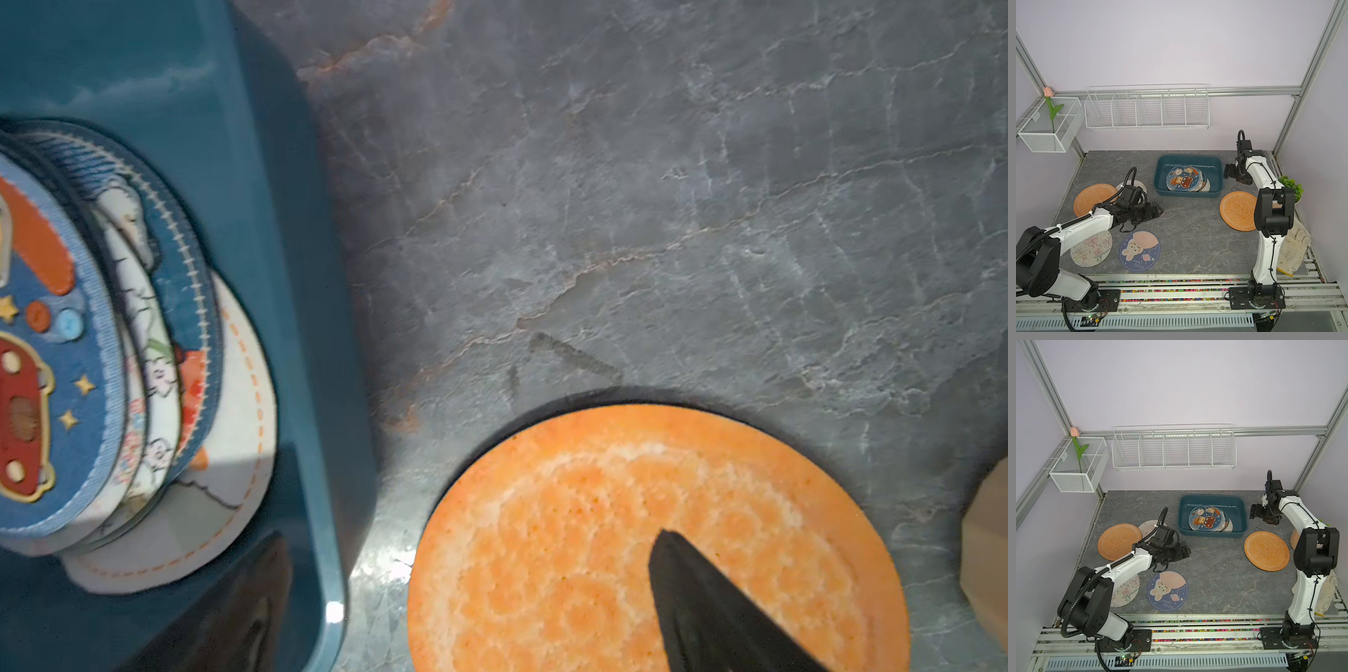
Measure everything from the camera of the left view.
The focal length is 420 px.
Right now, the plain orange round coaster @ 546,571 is 11 cm from the gripper tips.
